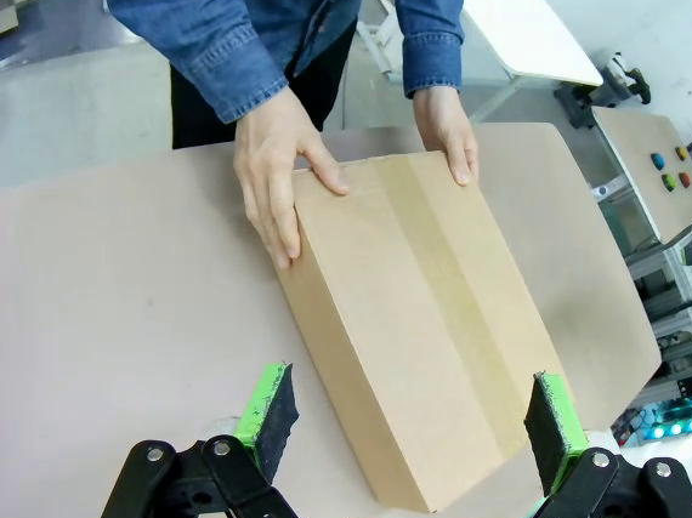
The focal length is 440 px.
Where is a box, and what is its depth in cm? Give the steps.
Pixel: (425, 334)
Edges: (350, 163), (486, 475)
Size in pixels = √((486 − 350)² + (475 − 163)²) = 340 px
Real size ≈ 34.6 cm
Depth = focal length × real size / size in pixels = 440 × 34.6 / 340 = 44.8 cm
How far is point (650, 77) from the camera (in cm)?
242.0
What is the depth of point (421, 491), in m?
0.361
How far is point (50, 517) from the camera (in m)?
0.273
